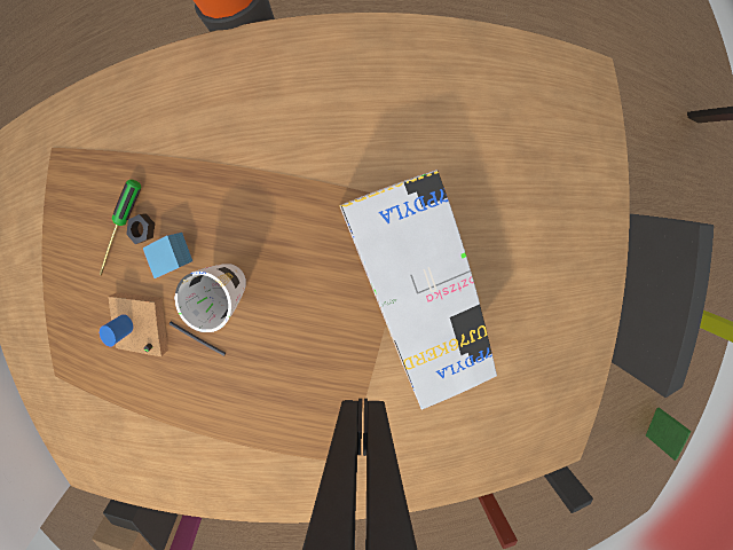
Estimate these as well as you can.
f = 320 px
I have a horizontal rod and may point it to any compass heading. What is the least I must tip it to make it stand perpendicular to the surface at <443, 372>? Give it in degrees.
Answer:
90 degrees.
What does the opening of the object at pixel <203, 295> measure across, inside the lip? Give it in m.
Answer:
0.054 metres.
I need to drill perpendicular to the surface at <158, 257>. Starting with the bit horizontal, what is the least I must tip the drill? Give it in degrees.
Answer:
90 degrees.
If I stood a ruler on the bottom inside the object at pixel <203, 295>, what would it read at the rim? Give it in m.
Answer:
0.076 metres.
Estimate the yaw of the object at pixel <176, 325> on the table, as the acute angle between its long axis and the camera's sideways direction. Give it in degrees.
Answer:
30 degrees.
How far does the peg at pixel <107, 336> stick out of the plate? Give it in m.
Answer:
0.043 metres.
